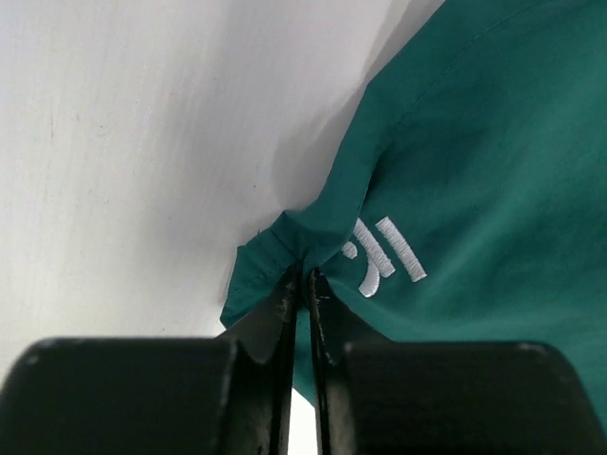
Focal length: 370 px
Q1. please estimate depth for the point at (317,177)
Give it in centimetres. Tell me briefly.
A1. Looks like 14.3 cm.

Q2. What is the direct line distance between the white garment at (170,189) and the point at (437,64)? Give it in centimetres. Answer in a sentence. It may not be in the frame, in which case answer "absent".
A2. absent

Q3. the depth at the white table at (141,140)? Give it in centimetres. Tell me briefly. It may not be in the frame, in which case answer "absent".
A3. Around 13.9 cm.

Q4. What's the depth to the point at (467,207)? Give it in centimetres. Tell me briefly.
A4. 13.6 cm from the camera.

